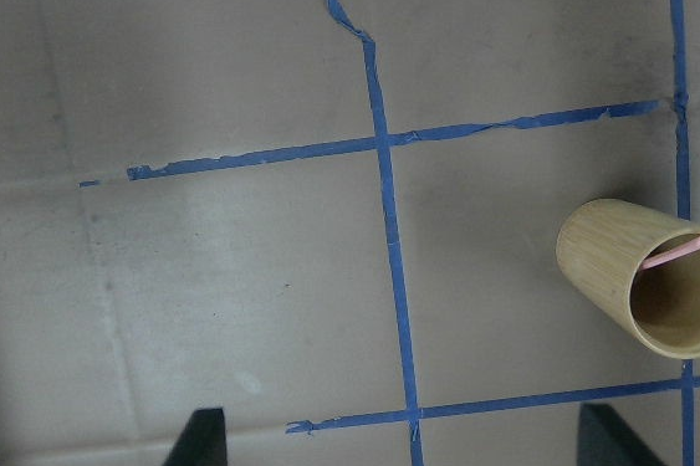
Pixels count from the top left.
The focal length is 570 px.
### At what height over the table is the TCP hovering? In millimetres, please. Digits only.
318

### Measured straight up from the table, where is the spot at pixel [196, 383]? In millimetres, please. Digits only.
0

